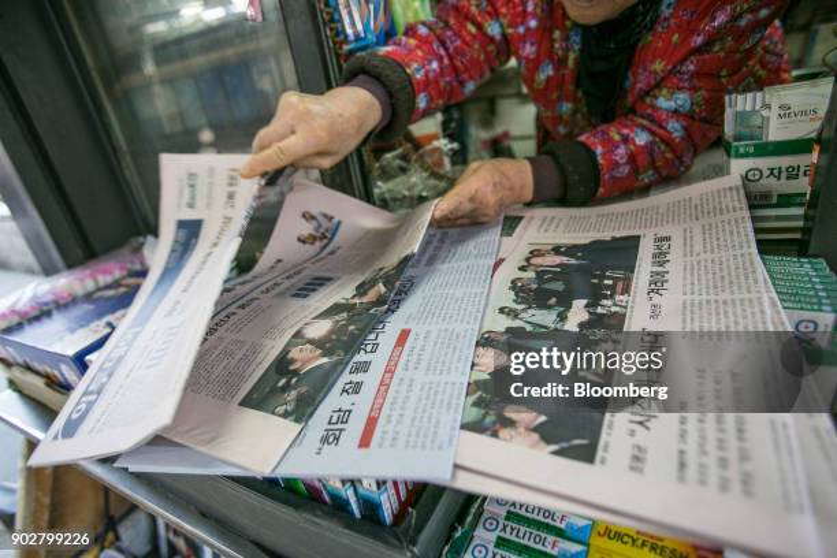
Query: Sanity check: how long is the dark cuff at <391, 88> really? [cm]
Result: 10.0 centimeters
